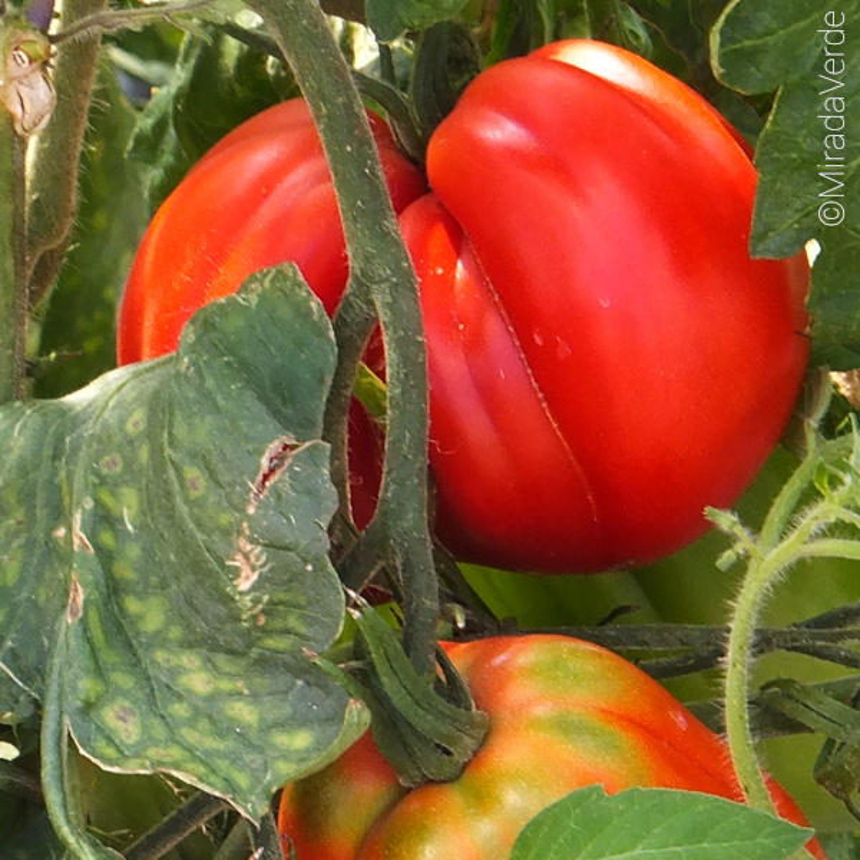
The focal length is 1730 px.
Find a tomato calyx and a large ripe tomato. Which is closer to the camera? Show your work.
Tomato calyx: pixel (410, 704), depth: about 24.9 cm
Large ripe tomato: pixel (538, 300), depth: about 28.5 cm
Depths: 24.9 < 28.5
Closer: tomato calyx
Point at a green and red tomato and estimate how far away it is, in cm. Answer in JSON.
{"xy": [515, 760], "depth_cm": 25.8}
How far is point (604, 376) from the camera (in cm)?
28.6
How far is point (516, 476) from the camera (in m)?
0.296
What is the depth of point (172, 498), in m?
0.237
